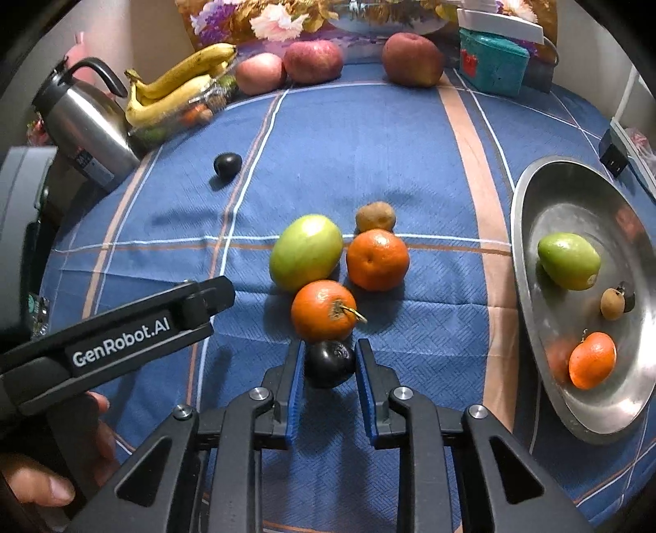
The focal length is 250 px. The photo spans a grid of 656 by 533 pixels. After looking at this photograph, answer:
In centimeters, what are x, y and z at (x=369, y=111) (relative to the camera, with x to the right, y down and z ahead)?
(4.4, -17.7, 21.5)

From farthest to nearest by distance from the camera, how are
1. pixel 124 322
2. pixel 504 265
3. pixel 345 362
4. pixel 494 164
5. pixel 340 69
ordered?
pixel 340 69, pixel 494 164, pixel 504 265, pixel 345 362, pixel 124 322

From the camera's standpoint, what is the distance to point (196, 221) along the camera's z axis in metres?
0.21

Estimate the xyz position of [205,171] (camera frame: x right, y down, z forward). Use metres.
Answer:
(-0.134, -0.122, 0.235)

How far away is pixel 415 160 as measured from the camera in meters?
0.18

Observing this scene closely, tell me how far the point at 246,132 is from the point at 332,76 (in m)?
0.14

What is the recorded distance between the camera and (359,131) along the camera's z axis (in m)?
0.21

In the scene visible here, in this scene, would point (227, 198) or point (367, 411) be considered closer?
point (367, 411)

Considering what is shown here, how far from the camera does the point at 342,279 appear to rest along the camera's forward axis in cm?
16.2

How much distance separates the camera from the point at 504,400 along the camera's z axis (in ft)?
0.38

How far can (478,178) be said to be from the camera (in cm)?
16.5

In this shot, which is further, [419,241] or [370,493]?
[419,241]

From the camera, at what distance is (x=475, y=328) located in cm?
13.4

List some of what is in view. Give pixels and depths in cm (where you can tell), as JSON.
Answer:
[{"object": "steel tray", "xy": [529, 287]}, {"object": "counter", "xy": [369, 144], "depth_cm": 19.7}, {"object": "green fruit", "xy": [306, 252], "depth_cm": 13.8}]

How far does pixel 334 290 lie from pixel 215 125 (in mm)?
300

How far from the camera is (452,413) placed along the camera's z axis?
7.0 cm

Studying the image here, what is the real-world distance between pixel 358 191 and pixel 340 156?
0.146 feet

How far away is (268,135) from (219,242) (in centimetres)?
13.3
